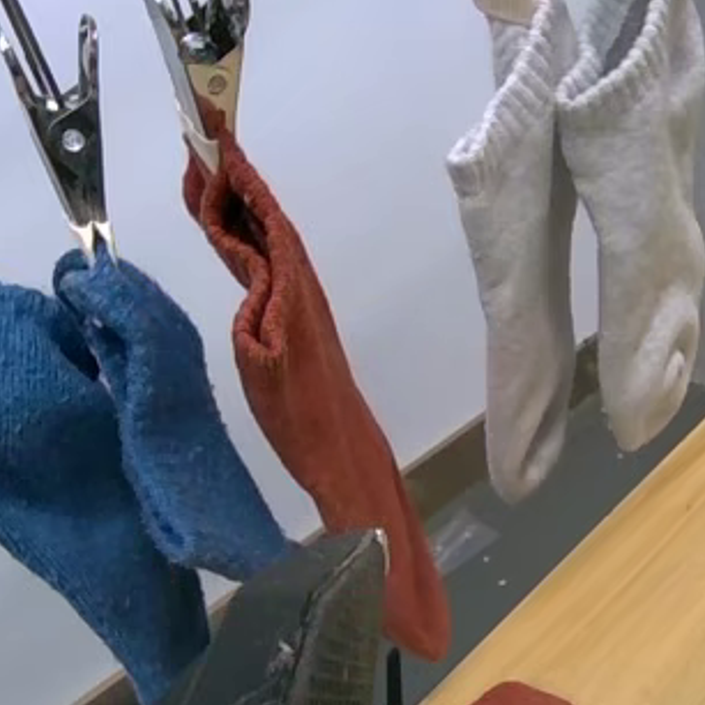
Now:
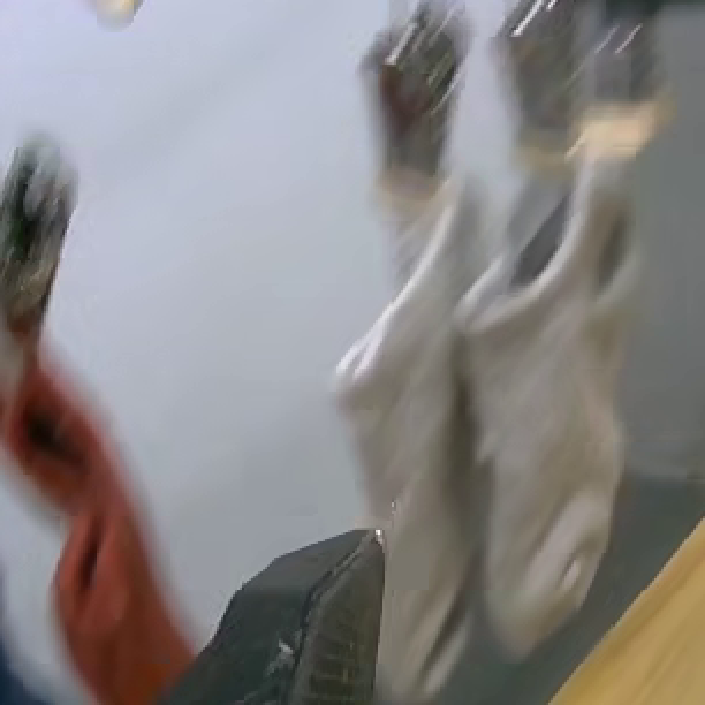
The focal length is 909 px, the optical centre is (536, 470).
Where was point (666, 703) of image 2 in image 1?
[698, 532]
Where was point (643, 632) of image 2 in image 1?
[681, 473]
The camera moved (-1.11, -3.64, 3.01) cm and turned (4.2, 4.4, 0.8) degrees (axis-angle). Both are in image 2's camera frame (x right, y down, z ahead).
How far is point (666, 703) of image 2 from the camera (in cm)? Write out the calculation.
Match in image 1: (698, 532)
Lens distortion: small
Without the rotation = (698, 532) rotated by (-4.2, -4.4, -0.8) degrees = (629, 597)
Disparity in y = 597 − 703 = -106 px
Pixels from centre = 597 − 470 = 127 px
Depth = (focal length × move down − pixels from centre × move ahead) / disparity = (909 × (-3.64) − 127 × 3.01) / (-106) = (-3308.76 − 382.27) / (-106) = -3691.03 / (-106) = 34.8 cm
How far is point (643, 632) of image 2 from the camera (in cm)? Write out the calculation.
Match in image 1: (681, 473)
Lens distortion: small
Without the rotation = (681, 473) rotated by (-4.2, -4.4, -0.8) degrees = (611, 538)
Disparity in y = 538 − 632 = -94 px
Pixels from centre = 538 − 470 = 68 px
Depth = (focal length × move down − pixels from centre × move ahead) / disparity = (909 × (-3.64) − 68 × 3.01) / (-94) = (-3308.76 − 204.68) / (-94) = -3513.44 / (-94) = 37.4 cm
